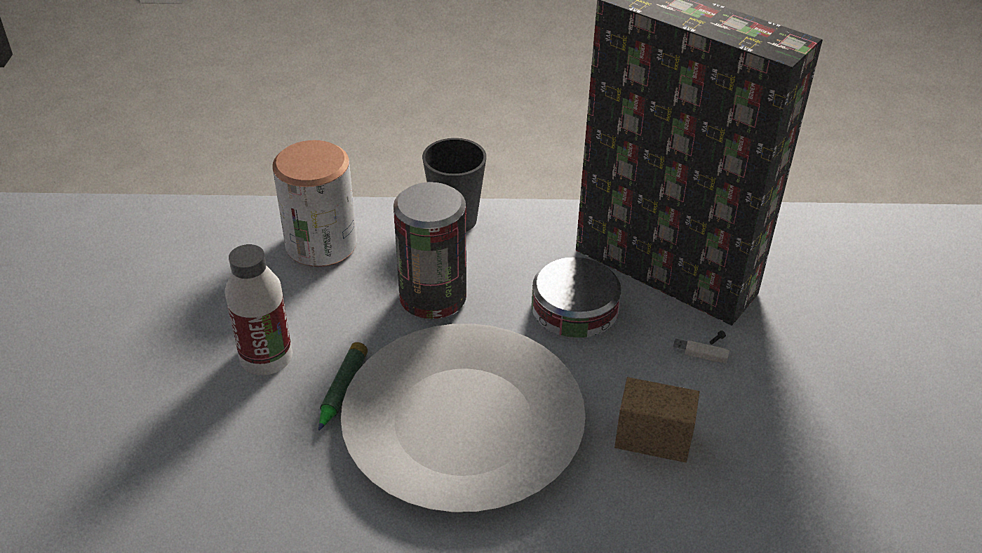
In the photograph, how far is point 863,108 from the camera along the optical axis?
243.3cm

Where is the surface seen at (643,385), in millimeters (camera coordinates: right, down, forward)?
(129, 92, 873)

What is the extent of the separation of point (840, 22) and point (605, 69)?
2052mm

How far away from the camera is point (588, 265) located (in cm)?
101.0

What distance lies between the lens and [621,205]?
3.289 feet

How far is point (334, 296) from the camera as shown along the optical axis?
1.024 m

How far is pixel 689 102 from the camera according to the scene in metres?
0.886

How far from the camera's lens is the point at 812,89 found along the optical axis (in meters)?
2.492

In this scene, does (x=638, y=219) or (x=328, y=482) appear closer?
(x=328, y=482)

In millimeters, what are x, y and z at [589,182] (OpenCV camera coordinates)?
(96, -92, 1012)

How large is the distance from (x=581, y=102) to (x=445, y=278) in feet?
5.086

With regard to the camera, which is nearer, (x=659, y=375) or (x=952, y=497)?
(x=952, y=497)

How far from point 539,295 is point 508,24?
6.105 ft

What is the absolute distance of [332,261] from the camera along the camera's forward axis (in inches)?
41.40

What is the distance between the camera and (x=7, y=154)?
2.262 m

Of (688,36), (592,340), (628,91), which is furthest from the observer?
(592,340)

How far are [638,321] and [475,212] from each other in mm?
213
